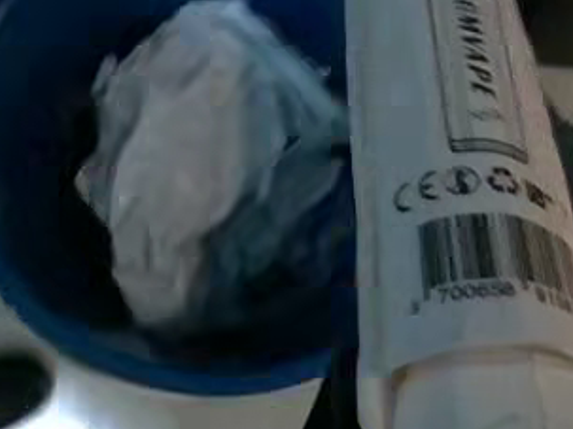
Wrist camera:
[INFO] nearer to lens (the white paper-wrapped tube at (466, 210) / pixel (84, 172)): the white paper-wrapped tube at (466, 210)
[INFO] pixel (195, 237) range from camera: 0.554 m
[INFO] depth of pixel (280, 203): 0.575 m
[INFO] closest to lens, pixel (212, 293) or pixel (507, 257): pixel (507, 257)
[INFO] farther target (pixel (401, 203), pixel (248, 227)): pixel (248, 227)
